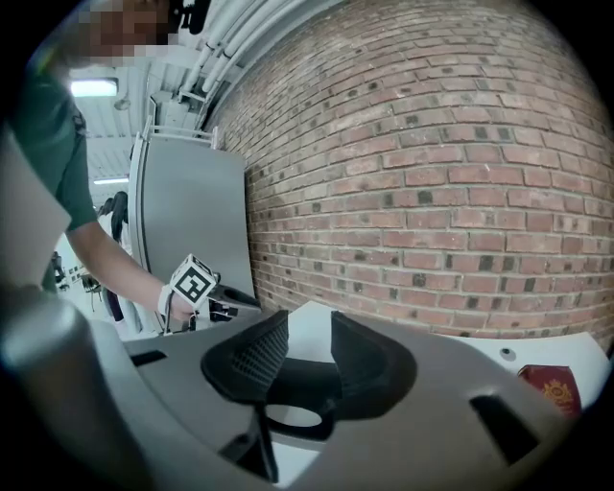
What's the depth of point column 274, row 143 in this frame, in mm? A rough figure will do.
647
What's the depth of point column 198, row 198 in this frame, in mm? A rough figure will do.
550
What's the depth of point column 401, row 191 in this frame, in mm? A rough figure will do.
363
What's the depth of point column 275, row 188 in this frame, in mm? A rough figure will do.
679
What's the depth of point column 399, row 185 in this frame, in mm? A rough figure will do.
363
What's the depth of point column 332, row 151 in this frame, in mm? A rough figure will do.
474
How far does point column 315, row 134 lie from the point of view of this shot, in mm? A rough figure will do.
503
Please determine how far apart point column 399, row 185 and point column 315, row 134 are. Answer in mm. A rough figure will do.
383
